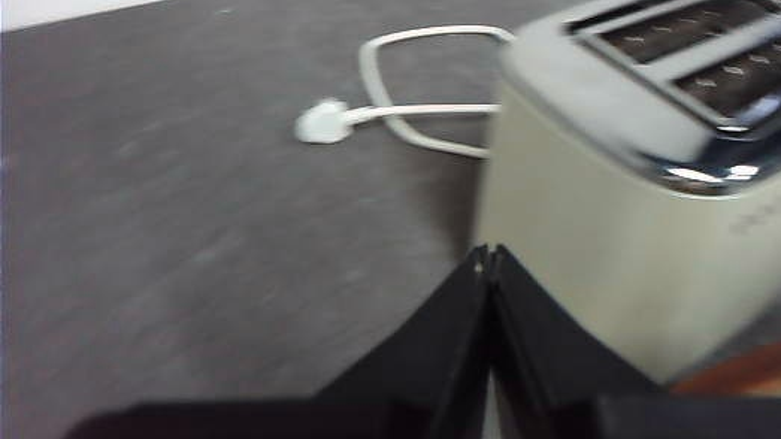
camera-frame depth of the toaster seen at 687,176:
0.28 meters
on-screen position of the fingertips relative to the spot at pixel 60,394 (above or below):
above
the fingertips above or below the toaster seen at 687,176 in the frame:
below
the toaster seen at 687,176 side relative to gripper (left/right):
right
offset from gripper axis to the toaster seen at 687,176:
right: 0.08 meters, then down: 0.04 meters
